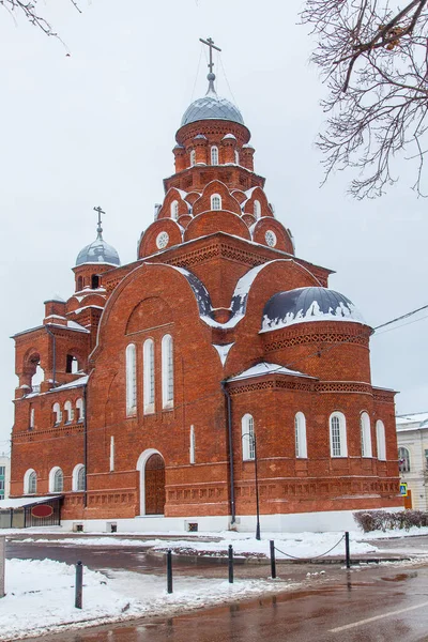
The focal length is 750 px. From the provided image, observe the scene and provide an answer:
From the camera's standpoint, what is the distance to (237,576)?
1429 centimetres

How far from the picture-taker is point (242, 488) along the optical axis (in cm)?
2689

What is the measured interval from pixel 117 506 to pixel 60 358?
11364mm

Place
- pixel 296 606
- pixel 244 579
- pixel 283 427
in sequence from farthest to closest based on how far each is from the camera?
pixel 283 427 → pixel 244 579 → pixel 296 606

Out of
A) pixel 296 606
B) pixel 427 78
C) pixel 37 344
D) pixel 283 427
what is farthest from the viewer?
pixel 37 344

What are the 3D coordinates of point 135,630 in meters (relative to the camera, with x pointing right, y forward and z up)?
(-0.98, 9.34, -3.85)

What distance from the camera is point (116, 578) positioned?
48.3 ft

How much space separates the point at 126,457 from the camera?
31984 mm

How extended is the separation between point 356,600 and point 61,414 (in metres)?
28.3

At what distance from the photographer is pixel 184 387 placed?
2964 cm

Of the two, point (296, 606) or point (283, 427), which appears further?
point (283, 427)

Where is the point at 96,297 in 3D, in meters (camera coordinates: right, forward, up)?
(-6.91, 44.38, 1.36)

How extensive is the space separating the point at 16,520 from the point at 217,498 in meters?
13.5

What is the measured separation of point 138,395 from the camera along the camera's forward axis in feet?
105

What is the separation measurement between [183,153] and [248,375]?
1482 centimetres

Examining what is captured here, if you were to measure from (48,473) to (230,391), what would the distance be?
13.7 meters

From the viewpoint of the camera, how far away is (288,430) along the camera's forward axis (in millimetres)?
26641

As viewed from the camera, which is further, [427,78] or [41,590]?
[41,590]

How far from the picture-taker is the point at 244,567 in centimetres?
1598

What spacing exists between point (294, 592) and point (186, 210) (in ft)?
79.9

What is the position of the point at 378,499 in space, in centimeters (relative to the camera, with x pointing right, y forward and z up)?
(608, 2784, -660)

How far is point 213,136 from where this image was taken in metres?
37.1

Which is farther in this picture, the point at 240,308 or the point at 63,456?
the point at 63,456
